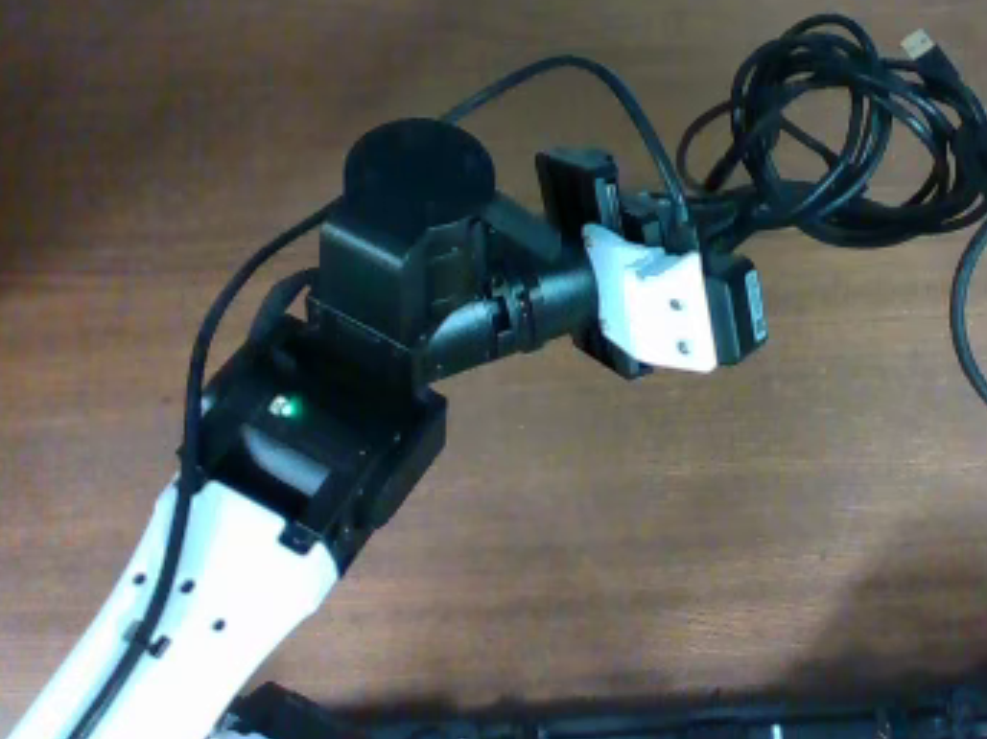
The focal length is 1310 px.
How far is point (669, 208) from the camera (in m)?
0.578
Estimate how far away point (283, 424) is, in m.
0.495
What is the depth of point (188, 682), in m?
0.449
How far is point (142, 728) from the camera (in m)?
0.439
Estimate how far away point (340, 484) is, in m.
0.485
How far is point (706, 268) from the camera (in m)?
0.599
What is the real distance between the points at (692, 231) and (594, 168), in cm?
5.8
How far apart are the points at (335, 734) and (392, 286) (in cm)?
34.3
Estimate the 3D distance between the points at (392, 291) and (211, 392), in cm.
9.6
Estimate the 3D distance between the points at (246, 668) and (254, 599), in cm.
3.5
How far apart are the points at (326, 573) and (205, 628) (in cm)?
5.1
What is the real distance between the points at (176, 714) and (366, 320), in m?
0.151
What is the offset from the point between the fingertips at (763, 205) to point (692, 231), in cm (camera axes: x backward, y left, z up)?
5.0, 3.7, -1.3
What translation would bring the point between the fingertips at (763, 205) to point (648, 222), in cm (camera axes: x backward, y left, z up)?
6.6, 5.6, -0.9
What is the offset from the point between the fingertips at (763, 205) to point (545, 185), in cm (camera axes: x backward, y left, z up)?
2.6, 10.4, 0.9
